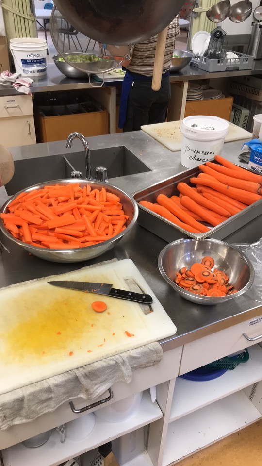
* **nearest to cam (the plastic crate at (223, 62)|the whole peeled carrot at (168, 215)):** whole peeled carrot
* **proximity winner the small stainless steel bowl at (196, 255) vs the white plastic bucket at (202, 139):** small stainless steel bowl
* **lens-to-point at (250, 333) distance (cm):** 145
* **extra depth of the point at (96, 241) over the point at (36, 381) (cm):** 24
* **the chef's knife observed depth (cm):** 134
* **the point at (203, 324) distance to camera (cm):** 130
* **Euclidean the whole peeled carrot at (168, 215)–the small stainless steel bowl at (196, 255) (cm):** 17
